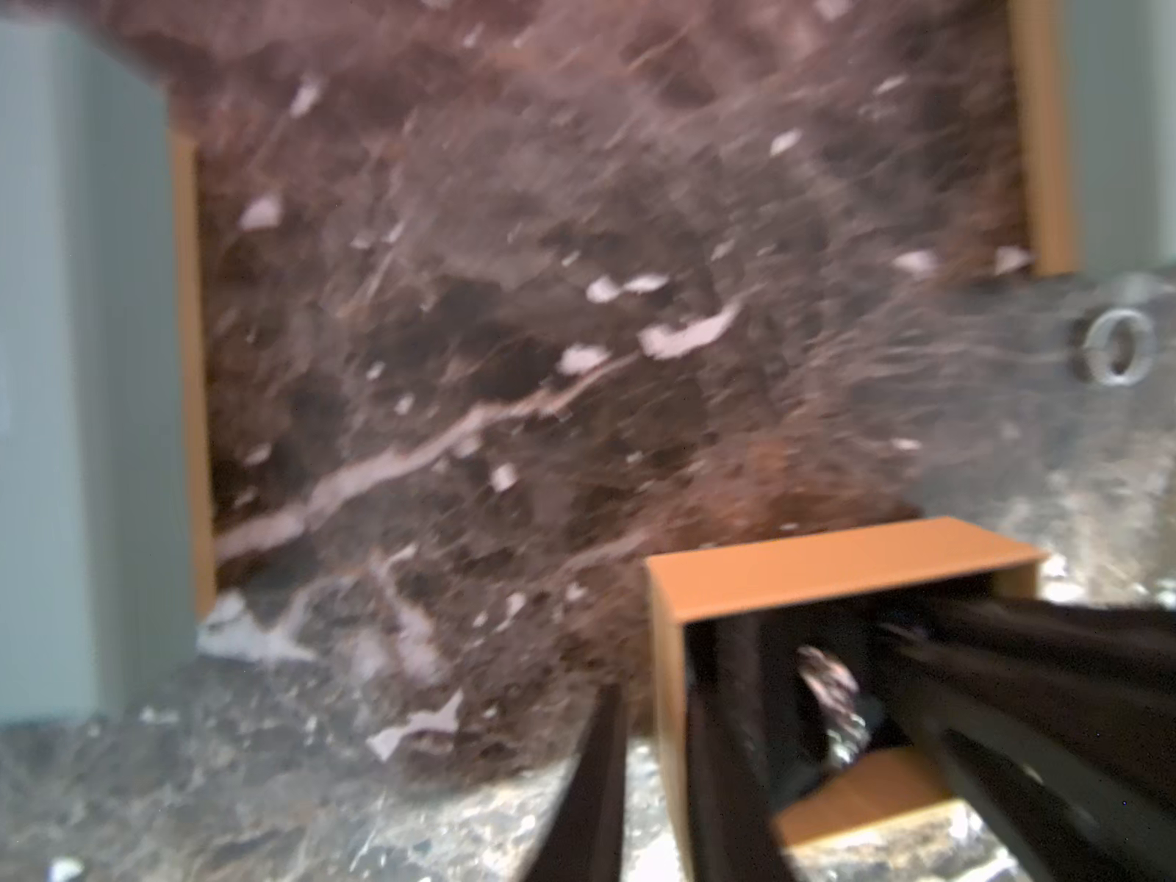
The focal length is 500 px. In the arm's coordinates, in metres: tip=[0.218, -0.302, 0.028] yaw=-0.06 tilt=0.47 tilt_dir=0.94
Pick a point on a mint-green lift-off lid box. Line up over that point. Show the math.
Mint-green lift-off lid box: pixel (73, 506)
Where the gripper would land: (634, 665)
Offset right in the picture ≈ -0.077 m
Offset up in the picture ≈ 0.044 m
Picture right, in the arm's axes = (cos(yaw), sin(yaw)) = (cos(-0.06), sin(-0.06)) = (0.998, -0.060)
Picture up, in the arm's axes = (-sin(yaw), cos(yaw)) = (0.060, 0.998)
Move = offset right × picture right + offset up × picture up = -0.077 × (0.998, -0.060) + 0.044 × (0.060, 0.998) = (-0.074, 0.049) m
Target = tip + move = (0.218, -0.302) + (-0.074, 0.049) = (0.144, -0.253) m
Length of the move = √((-0.074)² + 0.049²) = 0.089 m
Already lined up (within 0.02 m)? 0.089 ≥ 0.02, so no
